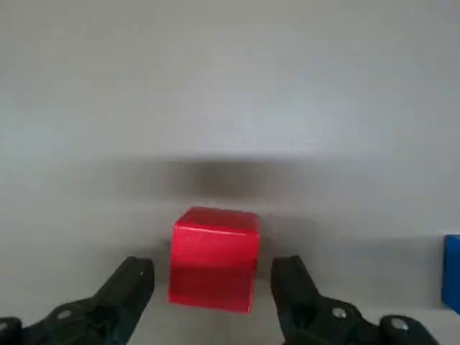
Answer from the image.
the plain red block grasp width ... 4.9 cm
the plain red block range from camera ... 15.5 cm
